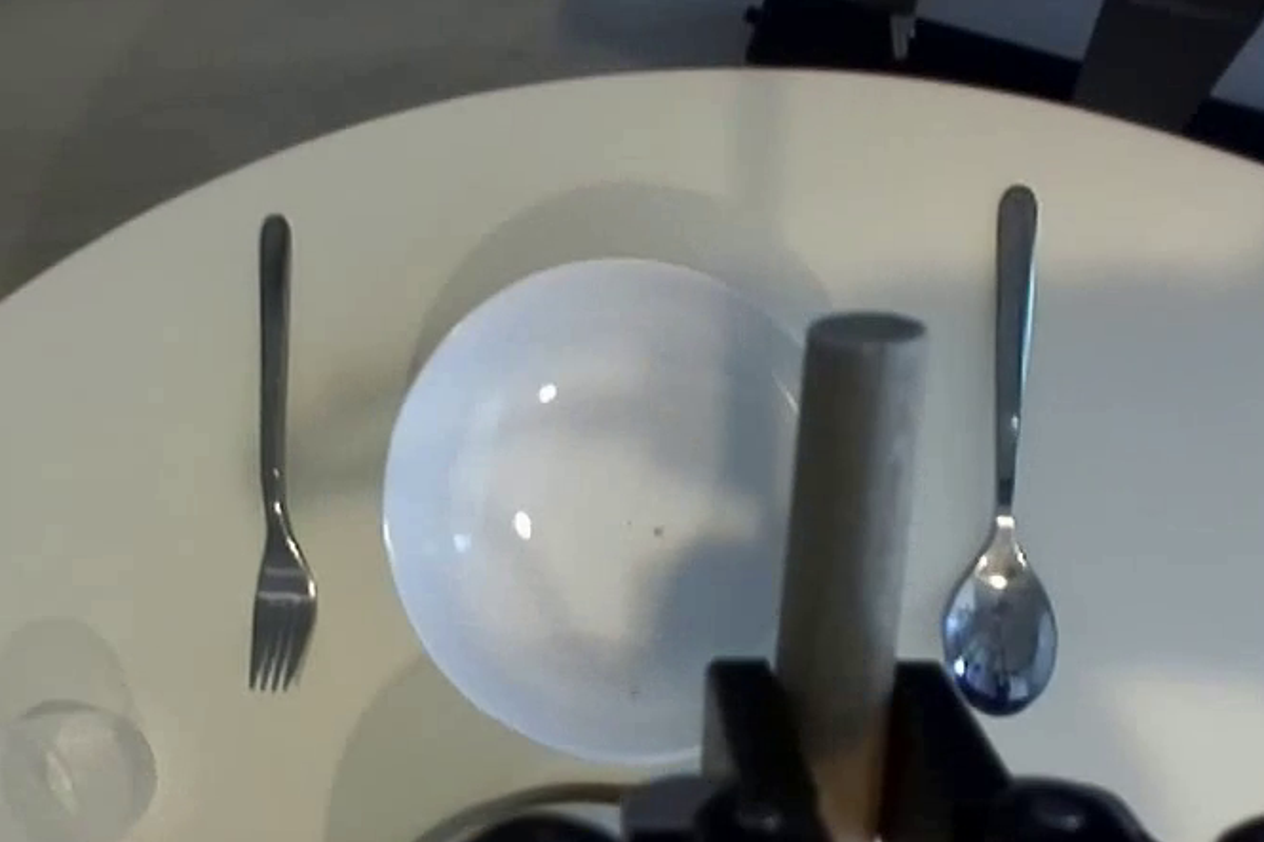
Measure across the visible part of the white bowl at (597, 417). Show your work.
True span ≈ 17.7 cm
Edge pixels: (560, 750), (610, 262)
Span in pixels = √((610 - 560)² + (750 - 262)²) = 491 px
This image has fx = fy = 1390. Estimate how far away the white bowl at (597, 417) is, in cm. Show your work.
Distance = focal length · true span / span in pixels = 1390 · 17.7 / 491 = 50.1 cm
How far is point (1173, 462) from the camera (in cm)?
49.6
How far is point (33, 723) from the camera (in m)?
0.628
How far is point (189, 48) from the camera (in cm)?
136.6
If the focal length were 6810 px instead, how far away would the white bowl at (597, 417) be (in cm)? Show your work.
Distance = focal length · true span / span in pixels = 6810 · 17.7 / 491 = 245.5 cm
